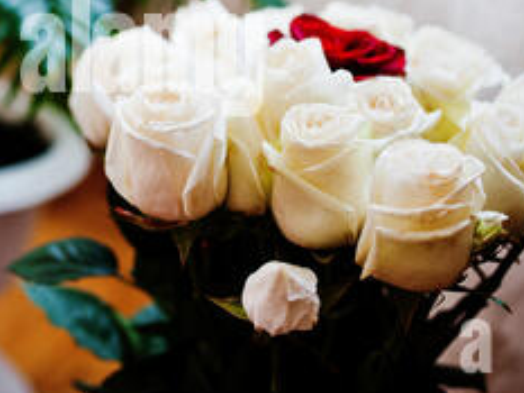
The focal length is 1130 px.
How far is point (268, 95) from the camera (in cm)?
53.3
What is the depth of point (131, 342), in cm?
69.6
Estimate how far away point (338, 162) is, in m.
0.505
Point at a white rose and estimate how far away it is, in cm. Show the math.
Position in the image: (421, 214)
Endpoints: (401, 286), (439, 144)
Size in the image = √((439 − 401)² + (286 − 144)²) = 147 px
True size ≈ 6.3 cm
Depth = focal length × true size ÷ size in the image = 1130 × 6.3 ÷ 147 = 48.4 cm
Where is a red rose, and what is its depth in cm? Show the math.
Position in the image: (347, 48)
Endpoints: (275, 30), (403, 68)
Size in the image = √((403 − 275)² + (68 − 30)²) = 134 px
True size ≈ 6.6 cm
Depth = focal length × true size ÷ size in the image = 1130 × 6.6 ÷ 134 = 55.7 cm
